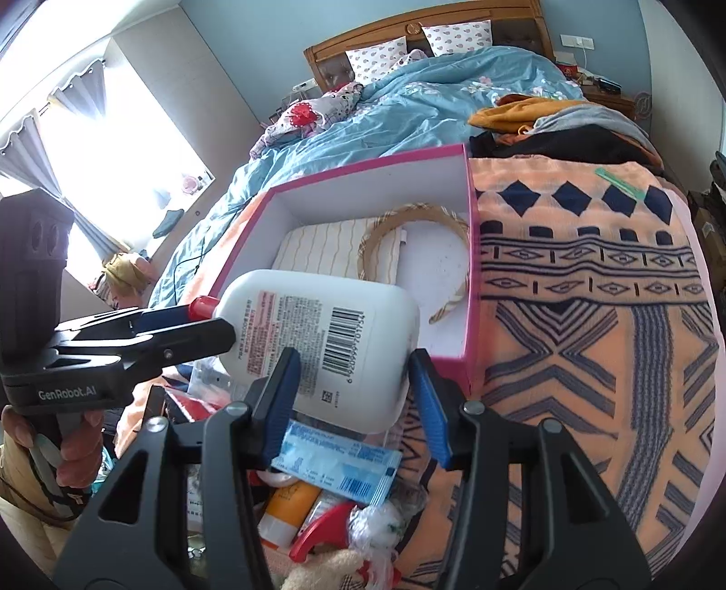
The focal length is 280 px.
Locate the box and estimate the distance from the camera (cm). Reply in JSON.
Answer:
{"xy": [472, 290], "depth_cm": 17.7}

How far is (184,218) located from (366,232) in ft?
7.45

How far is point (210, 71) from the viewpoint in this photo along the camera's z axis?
73.23 inches

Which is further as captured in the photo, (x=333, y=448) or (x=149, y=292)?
(x=149, y=292)

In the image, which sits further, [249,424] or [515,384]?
[515,384]

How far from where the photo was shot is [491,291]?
272 millimetres

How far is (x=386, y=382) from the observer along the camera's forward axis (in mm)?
107

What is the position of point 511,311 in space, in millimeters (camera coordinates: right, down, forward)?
(161, 27, 249)

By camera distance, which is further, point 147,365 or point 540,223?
point 540,223

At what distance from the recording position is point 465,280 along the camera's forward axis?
0.27 meters

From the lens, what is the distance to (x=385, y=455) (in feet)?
0.71

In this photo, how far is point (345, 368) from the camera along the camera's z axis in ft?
0.37

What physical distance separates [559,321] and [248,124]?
3010mm

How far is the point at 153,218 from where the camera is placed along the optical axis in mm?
2025

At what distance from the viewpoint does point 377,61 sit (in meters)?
1.39

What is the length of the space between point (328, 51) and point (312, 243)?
6.835ft

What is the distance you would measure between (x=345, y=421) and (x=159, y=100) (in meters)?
2.72

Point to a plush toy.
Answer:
(336, 572)

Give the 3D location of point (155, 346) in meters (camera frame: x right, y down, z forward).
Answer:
(-0.090, 0.028, 0.103)

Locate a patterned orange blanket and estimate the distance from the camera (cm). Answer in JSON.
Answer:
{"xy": [590, 318], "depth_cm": 19.9}
